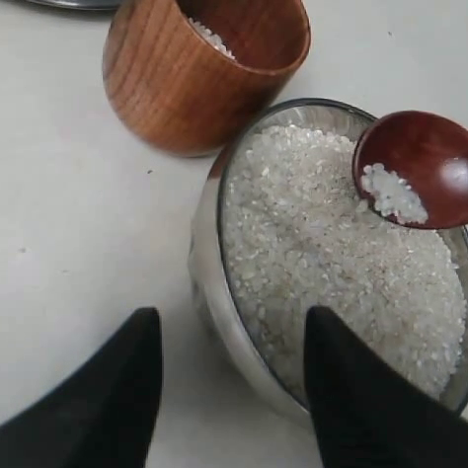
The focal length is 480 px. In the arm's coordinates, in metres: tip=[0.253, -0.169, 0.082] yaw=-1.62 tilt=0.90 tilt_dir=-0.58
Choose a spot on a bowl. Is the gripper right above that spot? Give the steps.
Bowl: at (184, 96)
Going straight down, the gripper lands at: (108, 368)
Offset right in the image ≈ 0.002 m
Offset up in the image ≈ 0.096 m
Image right, in the arm's axes = (cos(yaw), sin(yaw)) = (cos(-1.62), sin(-1.62)) = (-0.049, -0.999)
Image up, in the arm's axes = (-sin(yaw), cos(yaw)) = (0.999, -0.049)
Move = offset right × image right + offset up × image up = 0.002 × (-0.049, -0.999) + 0.096 × (0.999, -0.049) = (0.096, -0.007) m
Target = tip + move = (0.253, -0.169) + (0.096, -0.007) = (0.349, -0.176) m
Distance to move = √(0.096² + (-0.007)²) = 0.096 m
Lined up (within 0.02 m)? 0.096 ≥ 0.02, so no
